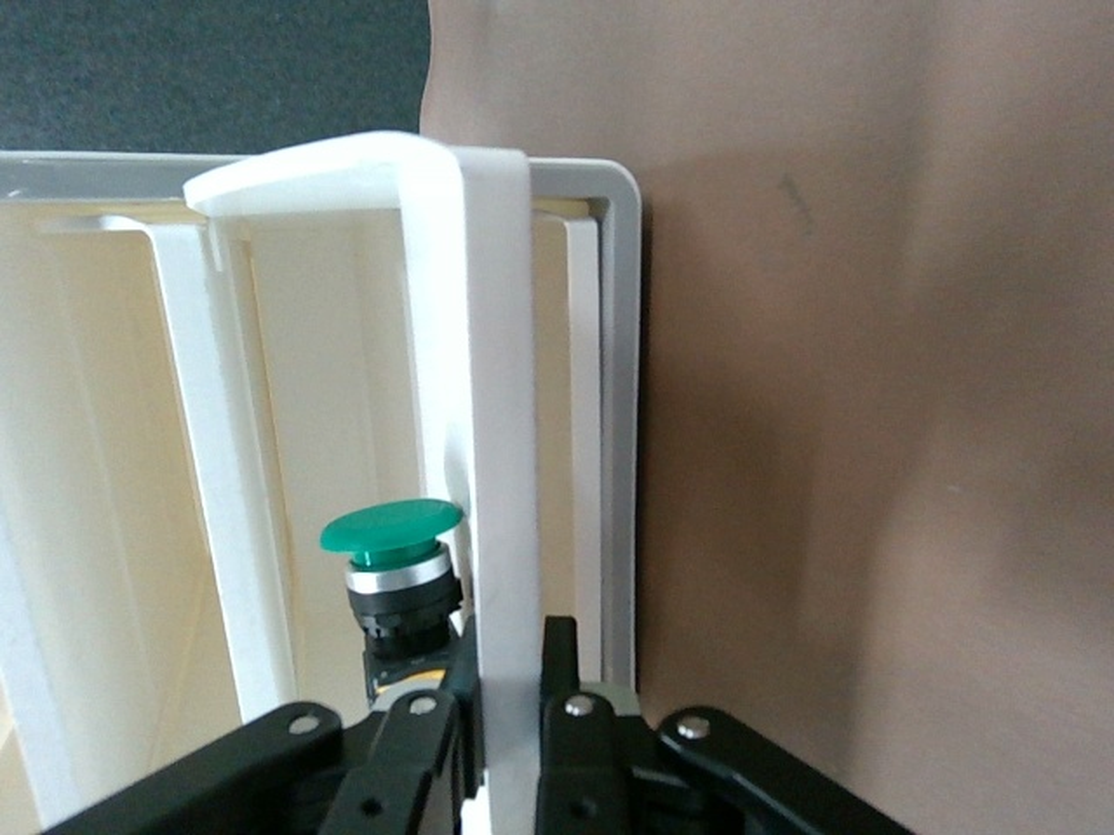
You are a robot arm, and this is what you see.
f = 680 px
Looking through the camera, the green button is about 14.9 cm away.
The span of the green button along its longest direction is 3.0 cm.
